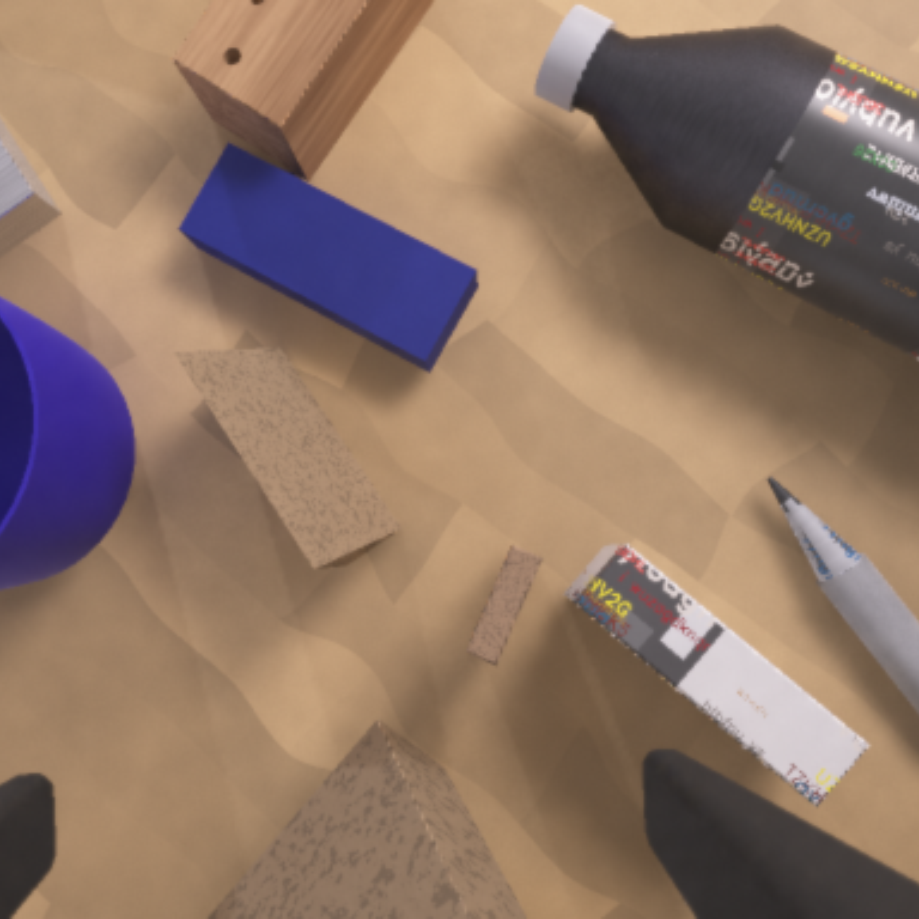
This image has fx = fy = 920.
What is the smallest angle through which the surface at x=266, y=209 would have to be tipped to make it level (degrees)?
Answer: roughly 0°
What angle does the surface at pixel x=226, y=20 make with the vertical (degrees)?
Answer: roughly 90°
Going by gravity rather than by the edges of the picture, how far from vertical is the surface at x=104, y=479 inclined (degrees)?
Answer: roughly 3°
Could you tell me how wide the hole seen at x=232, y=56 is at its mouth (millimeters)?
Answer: roughly 6 millimetres
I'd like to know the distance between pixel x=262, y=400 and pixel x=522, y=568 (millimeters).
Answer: roughly 106 millimetres
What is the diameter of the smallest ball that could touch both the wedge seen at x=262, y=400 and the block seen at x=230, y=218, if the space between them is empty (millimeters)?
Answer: roughly 18 millimetres
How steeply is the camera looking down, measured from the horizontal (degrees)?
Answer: roughly 84°
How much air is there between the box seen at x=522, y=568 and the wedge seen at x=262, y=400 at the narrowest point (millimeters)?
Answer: roughly 38 millimetres
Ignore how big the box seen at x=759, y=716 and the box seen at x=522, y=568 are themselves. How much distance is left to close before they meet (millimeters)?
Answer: roughly 14 millimetres
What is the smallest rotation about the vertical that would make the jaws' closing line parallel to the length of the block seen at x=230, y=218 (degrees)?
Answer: roughly 32°
